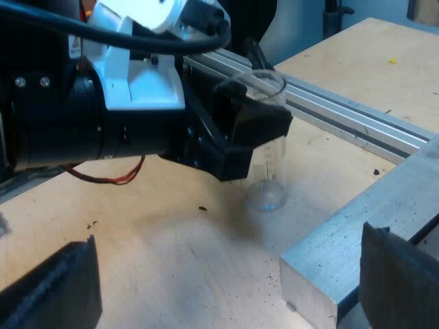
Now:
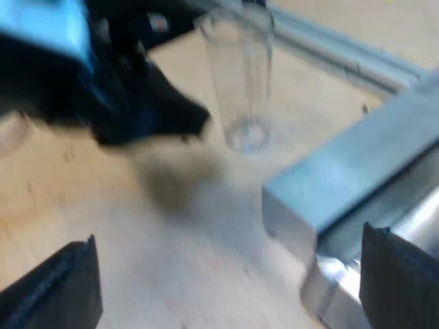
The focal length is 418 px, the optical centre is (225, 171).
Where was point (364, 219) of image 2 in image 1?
hidden
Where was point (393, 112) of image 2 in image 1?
[405, 179]
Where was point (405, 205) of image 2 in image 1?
hidden
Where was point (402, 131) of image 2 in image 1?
[415, 198]
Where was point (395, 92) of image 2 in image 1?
[406, 156]
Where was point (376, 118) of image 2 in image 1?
[389, 185]
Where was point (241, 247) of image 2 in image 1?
[262, 319]
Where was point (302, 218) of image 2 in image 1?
[322, 291]
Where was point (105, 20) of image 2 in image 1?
moved
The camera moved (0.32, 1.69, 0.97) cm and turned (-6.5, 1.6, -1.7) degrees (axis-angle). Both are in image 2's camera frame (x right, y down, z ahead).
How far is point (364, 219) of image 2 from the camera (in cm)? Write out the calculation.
In image 1: hidden, so can't triangulate
Estimated depth ≈ 25.2 cm
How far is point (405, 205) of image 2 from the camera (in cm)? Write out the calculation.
In image 1: hidden, so can't triangulate
Estimated depth ≈ 25.2 cm
